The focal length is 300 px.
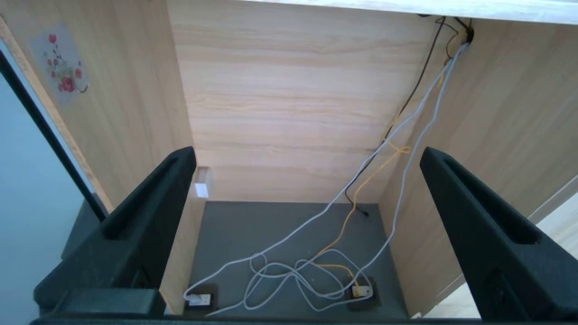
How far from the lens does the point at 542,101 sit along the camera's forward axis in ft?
1.853

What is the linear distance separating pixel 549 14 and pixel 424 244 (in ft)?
2.500

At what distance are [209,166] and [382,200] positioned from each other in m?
0.673

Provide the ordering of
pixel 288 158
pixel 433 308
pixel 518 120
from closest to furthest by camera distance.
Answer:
pixel 518 120 < pixel 433 308 < pixel 288 158

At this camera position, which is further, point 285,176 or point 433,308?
point 285,176

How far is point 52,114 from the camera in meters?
0.364

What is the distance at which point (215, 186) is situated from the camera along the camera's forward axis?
44.61 inches

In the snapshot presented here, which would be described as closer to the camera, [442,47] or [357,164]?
[442,47]

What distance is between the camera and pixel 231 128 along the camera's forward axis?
0.947 meters

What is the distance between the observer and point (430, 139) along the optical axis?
900mm

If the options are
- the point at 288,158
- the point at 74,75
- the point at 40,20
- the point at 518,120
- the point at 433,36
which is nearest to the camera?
the point at 40,20

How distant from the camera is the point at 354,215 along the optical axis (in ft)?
3.951

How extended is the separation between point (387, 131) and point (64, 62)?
33.99 inches

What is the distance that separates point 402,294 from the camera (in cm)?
104.5

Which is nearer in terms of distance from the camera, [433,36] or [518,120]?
[518,120]

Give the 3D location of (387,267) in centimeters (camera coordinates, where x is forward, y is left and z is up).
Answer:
(109.5, -35.4, -34.5)

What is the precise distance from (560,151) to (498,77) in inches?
8.49

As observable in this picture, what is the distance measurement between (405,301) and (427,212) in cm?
32.8

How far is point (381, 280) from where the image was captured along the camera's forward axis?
106.8cm

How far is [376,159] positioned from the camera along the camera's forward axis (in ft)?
3.538

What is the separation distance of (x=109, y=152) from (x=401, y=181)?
0.892m

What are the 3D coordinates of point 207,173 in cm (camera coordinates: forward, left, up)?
(104.0, 27.6, -1.0)

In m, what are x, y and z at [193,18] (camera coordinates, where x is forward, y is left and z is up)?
(0.713, 0.222, 0.358)
